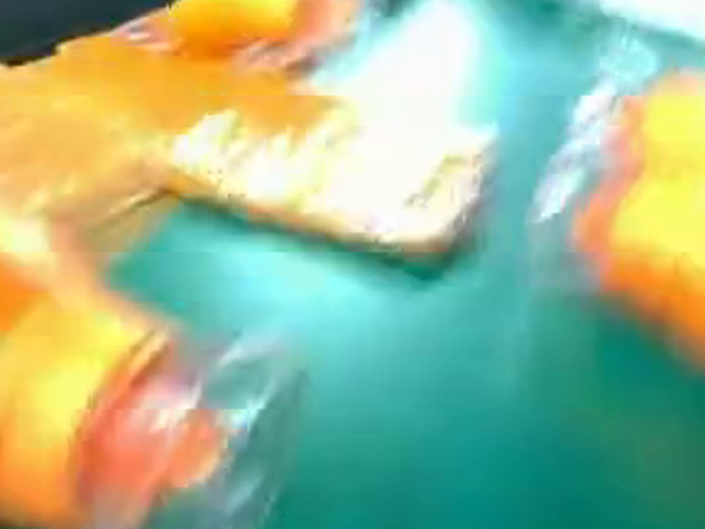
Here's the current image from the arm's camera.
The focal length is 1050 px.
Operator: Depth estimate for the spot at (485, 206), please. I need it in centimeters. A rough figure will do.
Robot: Depth: 46 centimeters.
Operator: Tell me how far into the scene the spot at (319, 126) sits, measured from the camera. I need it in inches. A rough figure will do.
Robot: The depth is 19 inches.
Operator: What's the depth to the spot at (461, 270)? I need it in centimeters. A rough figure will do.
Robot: Estimated at 41 centimeters.
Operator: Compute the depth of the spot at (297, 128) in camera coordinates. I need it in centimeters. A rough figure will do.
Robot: Maybe 47 centimeters.
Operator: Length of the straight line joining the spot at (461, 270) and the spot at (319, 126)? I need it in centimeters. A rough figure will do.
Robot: They're about 11 centimeters apart.
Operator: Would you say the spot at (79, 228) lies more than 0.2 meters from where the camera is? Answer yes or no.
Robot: Yes
